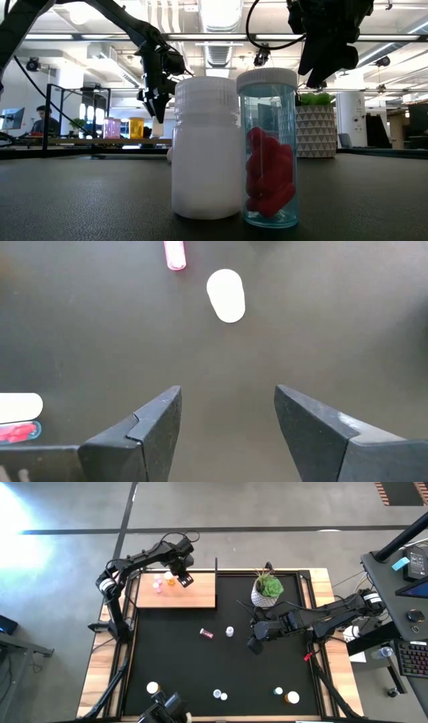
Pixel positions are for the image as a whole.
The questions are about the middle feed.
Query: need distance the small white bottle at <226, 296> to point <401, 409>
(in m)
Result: 0.198
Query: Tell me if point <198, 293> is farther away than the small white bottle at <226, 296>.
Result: yes
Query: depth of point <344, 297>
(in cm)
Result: 23.1
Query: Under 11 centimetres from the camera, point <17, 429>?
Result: no
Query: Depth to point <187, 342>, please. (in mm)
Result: 256
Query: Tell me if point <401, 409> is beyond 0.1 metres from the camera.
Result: yes
